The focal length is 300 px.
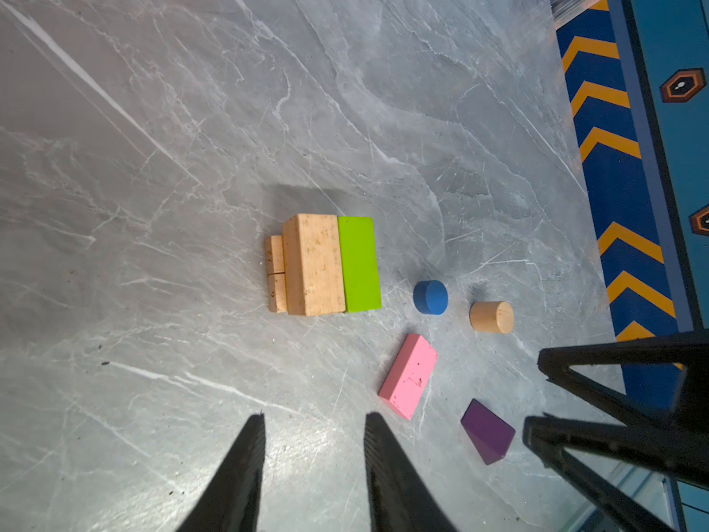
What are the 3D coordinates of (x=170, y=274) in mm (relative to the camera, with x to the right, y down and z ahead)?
(-116, 5, 174)

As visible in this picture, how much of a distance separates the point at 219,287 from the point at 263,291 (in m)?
0.031

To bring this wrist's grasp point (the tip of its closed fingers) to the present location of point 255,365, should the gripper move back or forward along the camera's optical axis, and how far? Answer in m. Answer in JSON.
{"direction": "forward", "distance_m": 0.105}

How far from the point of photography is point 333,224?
0.197 m

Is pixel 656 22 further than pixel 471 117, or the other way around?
pixel 656 22

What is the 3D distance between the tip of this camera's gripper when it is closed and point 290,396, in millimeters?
128

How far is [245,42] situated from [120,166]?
0.435ft

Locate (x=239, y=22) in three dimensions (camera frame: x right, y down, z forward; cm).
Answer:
(-8.9, -17.7, 21.9)

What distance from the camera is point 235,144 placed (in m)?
0.207

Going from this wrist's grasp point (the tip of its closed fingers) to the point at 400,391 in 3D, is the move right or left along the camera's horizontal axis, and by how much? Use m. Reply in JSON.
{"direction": "right", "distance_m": 0.049}

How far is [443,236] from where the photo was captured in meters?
0.327

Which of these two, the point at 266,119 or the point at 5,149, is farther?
the point at 266,119

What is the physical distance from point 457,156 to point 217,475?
1.193ft

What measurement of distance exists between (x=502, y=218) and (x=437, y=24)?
0.230 m

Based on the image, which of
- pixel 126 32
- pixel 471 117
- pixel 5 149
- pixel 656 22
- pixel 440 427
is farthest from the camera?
pixel 656 22

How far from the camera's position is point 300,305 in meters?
0.184

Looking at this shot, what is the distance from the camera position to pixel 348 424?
0.237 m

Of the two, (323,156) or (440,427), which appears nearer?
(323,156)

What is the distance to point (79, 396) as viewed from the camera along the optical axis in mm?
143

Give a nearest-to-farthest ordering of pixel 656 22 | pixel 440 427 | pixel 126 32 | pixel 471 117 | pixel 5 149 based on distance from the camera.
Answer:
pixel 5 149
pixel 126 32
pixel 440 427
pixel 471 117
pixel 656 22

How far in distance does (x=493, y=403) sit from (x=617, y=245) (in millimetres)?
445

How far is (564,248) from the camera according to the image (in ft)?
1.567

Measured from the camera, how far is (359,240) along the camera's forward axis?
0.681 feet

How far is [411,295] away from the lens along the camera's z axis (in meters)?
0.292

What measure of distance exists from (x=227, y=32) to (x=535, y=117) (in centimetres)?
44.6

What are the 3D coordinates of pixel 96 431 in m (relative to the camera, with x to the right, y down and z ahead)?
(-0.140, 0.084, 0.146)

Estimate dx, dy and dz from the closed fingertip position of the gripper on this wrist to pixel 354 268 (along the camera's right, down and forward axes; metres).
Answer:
(0.012, -0.048, 0.109)
